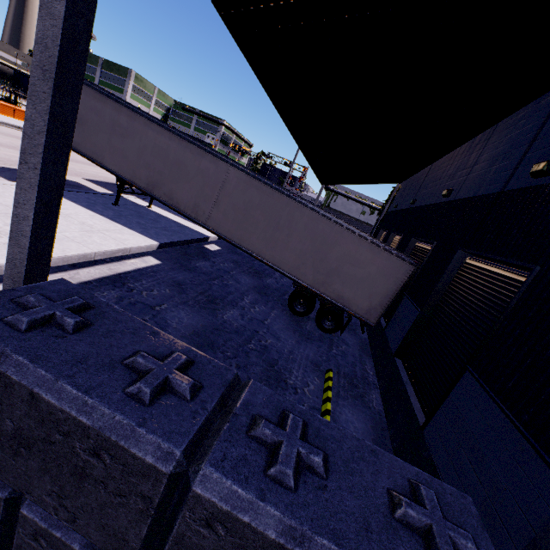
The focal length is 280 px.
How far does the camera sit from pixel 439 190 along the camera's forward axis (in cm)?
1135

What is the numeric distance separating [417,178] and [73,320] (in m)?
19.3

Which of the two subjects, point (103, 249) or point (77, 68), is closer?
point (77, 68)

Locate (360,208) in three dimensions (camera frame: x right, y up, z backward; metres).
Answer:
(21.28, 16.57, -68.44)

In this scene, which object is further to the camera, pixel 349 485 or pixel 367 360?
pixel 367 360

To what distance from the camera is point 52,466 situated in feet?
5.52

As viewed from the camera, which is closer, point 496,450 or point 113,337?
point 113,337

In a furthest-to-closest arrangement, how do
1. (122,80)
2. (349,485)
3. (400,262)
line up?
(122,80), (400,262), (349,485)

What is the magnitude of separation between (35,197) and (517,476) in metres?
5.94

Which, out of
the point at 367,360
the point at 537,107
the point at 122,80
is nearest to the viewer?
the point at 537,107

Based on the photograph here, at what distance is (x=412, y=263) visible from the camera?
31.1 ft

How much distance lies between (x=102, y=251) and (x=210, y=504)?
7.65 meters

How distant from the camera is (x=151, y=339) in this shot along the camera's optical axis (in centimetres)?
227

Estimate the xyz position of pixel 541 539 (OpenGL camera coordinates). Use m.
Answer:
(2.46, -2.43, -2.53)

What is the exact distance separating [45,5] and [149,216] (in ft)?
36.0

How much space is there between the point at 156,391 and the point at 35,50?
2.94 meters

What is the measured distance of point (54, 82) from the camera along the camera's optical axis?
231cm

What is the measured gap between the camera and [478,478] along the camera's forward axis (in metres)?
3.66

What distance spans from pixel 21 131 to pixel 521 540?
106ft

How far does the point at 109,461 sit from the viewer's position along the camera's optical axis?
61.2 inches

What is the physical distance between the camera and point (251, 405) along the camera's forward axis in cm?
204

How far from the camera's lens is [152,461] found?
1.48 metres

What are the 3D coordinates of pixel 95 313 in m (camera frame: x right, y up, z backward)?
(-1.50, -0.32, -2.30)
